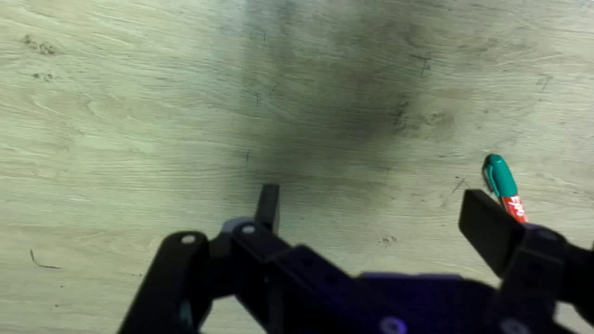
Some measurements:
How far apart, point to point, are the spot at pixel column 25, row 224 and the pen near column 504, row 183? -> Around 521 mm.
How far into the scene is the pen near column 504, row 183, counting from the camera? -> Around 364 mm.
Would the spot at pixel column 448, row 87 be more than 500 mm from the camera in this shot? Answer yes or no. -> No.
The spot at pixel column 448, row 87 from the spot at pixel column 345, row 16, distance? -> Around 122 mm.
